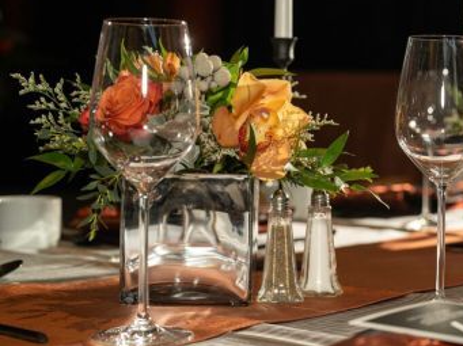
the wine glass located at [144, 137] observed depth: 4.3 ft
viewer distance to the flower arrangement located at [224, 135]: 4.8 ft
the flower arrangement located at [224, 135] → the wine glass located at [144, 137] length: 0.6 ft
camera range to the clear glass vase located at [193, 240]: 4.9 ft
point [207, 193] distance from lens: 4.9 ft
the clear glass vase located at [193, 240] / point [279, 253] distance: 0.2 ft
